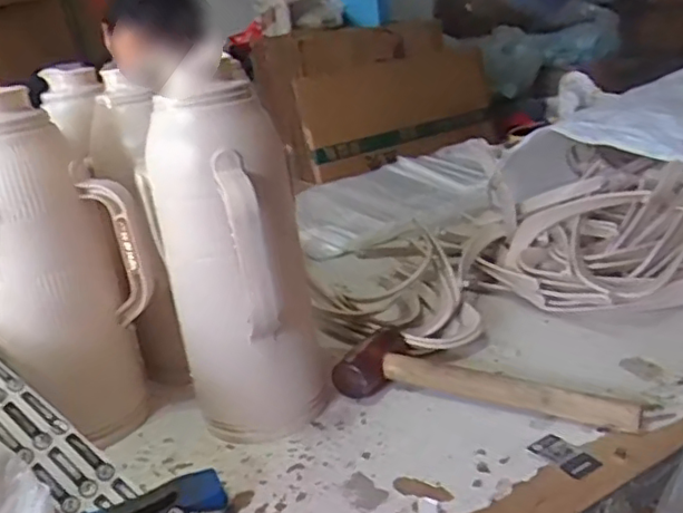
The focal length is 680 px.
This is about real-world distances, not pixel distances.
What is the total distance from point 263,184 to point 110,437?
320mm

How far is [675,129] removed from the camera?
1034 millimetres

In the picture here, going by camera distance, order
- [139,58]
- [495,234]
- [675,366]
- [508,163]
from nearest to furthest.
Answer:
1. [675,366]
2. [495,234]
3. [508,163]
4. [139,58]

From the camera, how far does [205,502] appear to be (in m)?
0.563

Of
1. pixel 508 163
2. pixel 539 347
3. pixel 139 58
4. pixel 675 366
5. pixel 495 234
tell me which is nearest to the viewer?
pixel 675 366

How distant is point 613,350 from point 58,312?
0.589 m

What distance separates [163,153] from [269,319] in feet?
0.584

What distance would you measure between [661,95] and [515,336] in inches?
22.55

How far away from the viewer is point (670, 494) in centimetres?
59.9

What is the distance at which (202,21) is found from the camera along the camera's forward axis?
136.4cm

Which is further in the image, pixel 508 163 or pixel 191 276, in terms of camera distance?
pixel 508 163

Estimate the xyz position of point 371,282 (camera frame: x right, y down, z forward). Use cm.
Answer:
(4.5, 3.9, 102.3)

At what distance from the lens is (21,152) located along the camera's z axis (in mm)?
622

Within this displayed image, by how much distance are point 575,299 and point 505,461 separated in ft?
0.995

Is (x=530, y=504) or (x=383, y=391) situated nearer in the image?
(x=530, y=504)

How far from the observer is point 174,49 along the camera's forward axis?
131.6 cm

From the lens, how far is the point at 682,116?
1.075m

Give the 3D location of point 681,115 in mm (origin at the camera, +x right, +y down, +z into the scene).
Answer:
(530, -220, 1072)

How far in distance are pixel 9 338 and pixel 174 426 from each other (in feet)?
0.607

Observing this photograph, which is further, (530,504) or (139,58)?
(139,58)

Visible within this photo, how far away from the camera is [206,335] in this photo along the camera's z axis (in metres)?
0.662

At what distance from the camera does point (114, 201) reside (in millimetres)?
657

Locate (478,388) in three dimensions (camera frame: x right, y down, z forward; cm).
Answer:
(13.5, 13.0, 67.5)
